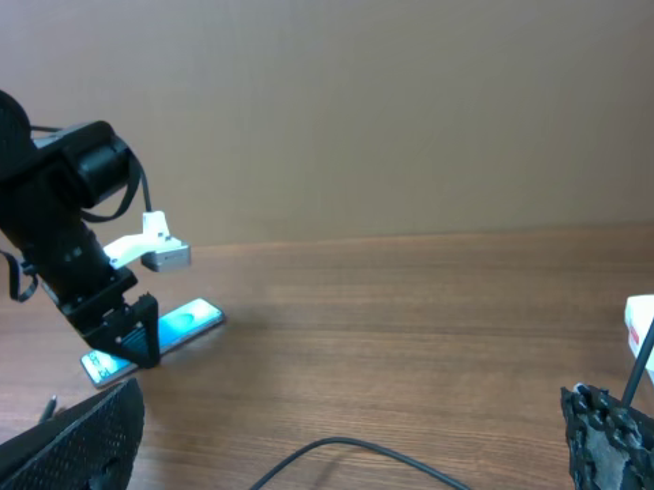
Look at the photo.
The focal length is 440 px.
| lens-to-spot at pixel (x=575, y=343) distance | 36.6 centimetres. |
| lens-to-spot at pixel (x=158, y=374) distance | 44.5 centimetres. |
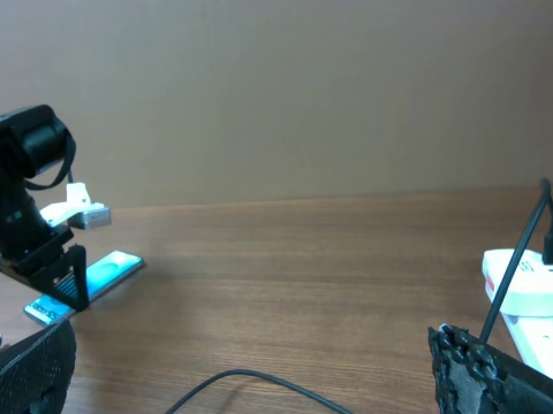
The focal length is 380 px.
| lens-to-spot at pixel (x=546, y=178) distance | 56.1 centimetres. |
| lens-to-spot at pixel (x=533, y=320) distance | 30.5 centimetres. |
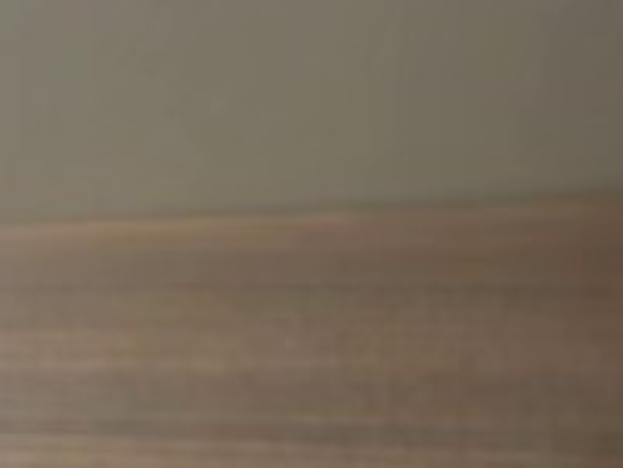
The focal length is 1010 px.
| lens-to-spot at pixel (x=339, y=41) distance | 59.5 centimetres. |
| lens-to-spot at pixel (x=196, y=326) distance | 51.4 centimetres. |
